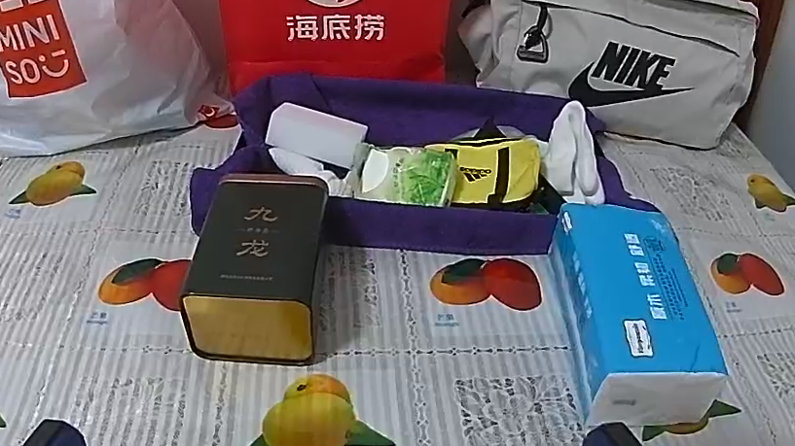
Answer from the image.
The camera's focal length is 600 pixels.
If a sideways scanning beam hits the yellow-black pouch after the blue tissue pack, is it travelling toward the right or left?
Left

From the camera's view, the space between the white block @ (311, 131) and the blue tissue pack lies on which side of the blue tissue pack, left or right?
Left

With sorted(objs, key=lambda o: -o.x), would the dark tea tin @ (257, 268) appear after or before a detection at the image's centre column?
After

